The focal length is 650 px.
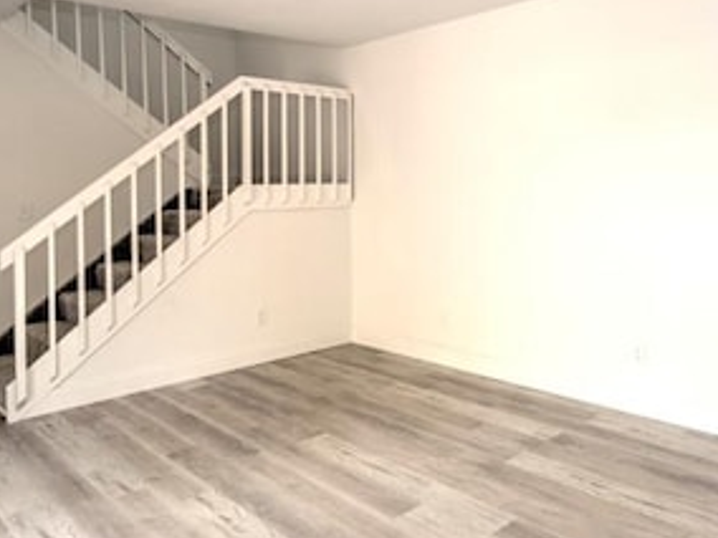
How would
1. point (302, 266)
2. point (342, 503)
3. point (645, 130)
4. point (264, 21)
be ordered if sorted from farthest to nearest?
point (302, 266) > point (264, 21) > point (645, 130) > point (342, 503)

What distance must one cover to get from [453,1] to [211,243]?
7.72 ft

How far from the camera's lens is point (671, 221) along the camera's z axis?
3.49 m

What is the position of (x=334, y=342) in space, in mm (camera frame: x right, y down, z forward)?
(-177, 574, 5586)

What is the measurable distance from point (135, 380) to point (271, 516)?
1971 millimetres

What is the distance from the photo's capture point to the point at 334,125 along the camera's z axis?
5385mm

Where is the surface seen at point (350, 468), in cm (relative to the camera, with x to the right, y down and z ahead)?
(-3, 92, 325)

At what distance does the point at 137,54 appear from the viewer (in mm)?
5861

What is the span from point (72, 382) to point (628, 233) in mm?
3439

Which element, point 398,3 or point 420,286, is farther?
point 420,286

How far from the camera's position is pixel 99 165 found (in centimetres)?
518

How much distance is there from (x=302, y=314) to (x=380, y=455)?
212cm

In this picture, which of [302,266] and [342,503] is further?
[302,266]

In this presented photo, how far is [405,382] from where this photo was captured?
4.55 metres

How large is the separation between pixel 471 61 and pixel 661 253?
1848mm

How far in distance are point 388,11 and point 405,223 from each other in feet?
5.44

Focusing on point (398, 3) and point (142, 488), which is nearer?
point (142, 488)

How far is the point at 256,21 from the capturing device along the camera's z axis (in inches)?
177

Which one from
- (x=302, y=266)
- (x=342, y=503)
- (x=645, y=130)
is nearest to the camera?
(x=342, y=503)

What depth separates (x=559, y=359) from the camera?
13.7 feet

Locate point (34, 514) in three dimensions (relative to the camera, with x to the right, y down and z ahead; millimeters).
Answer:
(-1309, 972, 2900)

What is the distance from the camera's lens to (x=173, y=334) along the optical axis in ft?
15.1

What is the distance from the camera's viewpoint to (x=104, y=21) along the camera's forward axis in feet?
18.3
